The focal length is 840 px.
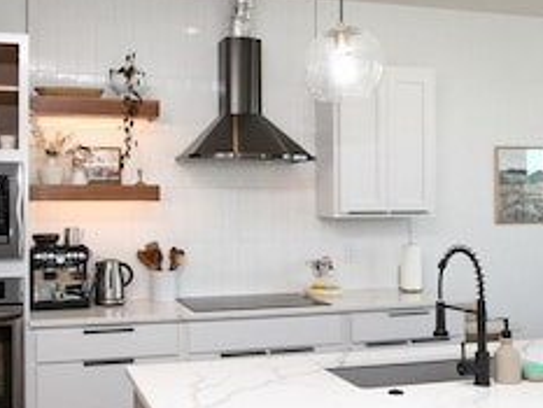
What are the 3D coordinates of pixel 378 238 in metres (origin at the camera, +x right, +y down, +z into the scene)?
(0.67, 0.22, 5.14)

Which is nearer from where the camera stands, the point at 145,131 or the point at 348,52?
the point at 348,52

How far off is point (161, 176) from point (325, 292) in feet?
3.68

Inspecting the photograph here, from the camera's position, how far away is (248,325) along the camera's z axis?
13.7 ft

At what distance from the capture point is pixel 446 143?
530 cm

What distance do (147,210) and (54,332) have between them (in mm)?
997

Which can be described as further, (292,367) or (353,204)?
(353,204)

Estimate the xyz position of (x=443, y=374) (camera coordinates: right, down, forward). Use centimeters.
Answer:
(52, 51, 245)

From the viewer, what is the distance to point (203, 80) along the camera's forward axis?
190 inches

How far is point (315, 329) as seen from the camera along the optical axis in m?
4.27

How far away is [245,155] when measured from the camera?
4330 mm

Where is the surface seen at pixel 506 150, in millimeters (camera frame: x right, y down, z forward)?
(1544, -345, 5435)

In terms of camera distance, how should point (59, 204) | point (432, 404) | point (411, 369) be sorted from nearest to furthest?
point (432, 404) < point (411, 369) < point (59, 204)

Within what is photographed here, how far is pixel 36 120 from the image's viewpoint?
4.55m

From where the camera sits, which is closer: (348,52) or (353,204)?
(348,52)

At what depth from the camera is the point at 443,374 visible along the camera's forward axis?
2446 millimetres

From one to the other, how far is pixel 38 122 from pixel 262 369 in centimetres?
254

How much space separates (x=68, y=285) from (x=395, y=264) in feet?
6.47

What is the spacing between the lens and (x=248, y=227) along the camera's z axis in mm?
4888

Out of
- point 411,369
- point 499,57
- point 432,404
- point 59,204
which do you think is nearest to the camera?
point 432,404

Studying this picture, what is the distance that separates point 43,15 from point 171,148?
0.95 meters

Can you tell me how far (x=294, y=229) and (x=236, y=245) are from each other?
368mm

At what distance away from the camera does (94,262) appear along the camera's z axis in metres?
4.60
